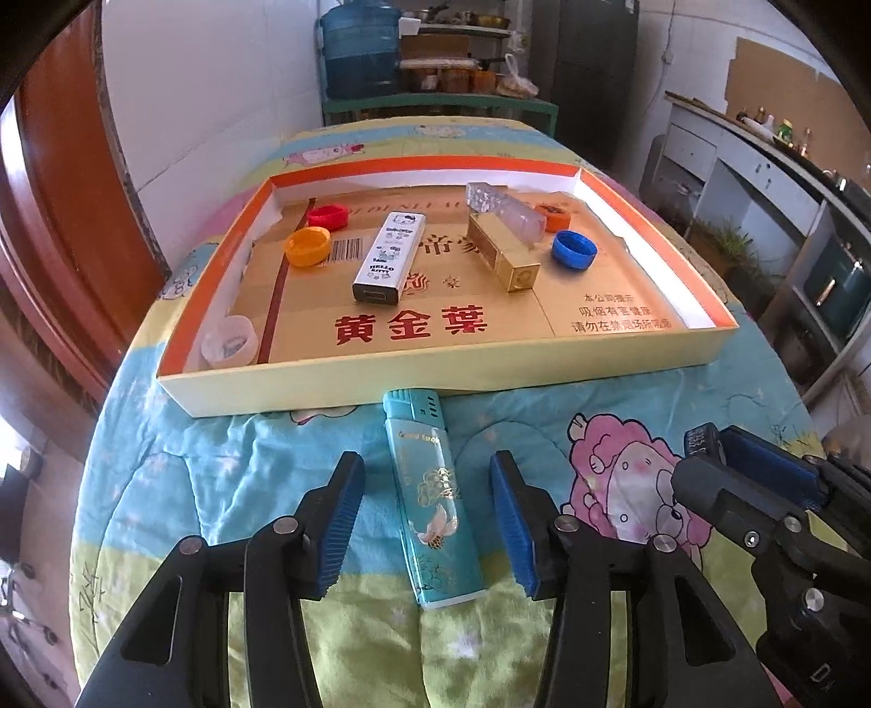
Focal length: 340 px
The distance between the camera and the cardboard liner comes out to eighteen centimetres.
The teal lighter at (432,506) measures two centimetres across.
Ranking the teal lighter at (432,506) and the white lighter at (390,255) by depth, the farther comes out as the white lighter.
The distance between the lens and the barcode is twenty centimetres.
